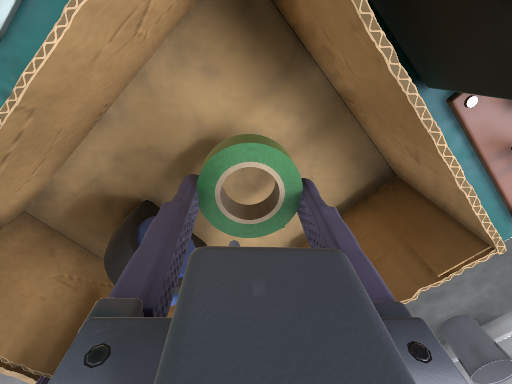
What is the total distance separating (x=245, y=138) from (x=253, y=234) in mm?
60

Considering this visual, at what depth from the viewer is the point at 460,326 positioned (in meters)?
1.458

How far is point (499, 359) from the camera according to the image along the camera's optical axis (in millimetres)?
1267

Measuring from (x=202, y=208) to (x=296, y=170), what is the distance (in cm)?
5.9

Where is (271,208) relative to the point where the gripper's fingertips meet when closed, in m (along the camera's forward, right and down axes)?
(-0.011, 0.014, 0.013)

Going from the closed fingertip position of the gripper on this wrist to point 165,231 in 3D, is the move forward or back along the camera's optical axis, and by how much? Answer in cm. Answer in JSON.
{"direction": "back", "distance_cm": 6.4}

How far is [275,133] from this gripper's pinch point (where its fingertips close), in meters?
0.054

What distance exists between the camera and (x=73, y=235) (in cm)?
23.1

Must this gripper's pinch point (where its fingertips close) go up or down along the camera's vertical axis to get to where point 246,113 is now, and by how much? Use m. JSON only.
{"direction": "up", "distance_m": 0.055}

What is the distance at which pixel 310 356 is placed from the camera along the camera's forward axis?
0.032 m

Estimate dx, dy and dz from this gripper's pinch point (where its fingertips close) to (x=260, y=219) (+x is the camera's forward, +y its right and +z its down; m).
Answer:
(-0.011, 0.008, 0.020)

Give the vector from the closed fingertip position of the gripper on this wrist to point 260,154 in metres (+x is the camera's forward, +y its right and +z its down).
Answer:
(-0.030, 0.007, -0.018)

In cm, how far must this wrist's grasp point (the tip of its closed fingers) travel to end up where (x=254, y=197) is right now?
5.3

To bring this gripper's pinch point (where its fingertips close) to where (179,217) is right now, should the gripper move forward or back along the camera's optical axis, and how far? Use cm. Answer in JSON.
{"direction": "back", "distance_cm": 5.2}

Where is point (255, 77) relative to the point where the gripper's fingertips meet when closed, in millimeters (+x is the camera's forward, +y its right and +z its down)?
(9, 4, -77)

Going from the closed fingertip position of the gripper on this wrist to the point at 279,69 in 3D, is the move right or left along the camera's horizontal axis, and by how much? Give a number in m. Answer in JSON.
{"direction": "right", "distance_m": 0.021}

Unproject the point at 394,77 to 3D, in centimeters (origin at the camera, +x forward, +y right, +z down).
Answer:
(9.2, 5.0, -4.1)

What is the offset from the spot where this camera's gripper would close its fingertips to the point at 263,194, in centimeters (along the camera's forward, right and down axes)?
(5.2, 1.1, 0.5)

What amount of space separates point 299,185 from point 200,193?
57 mm

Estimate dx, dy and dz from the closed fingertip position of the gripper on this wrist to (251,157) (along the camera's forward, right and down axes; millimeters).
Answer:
(-29, 2, -16)
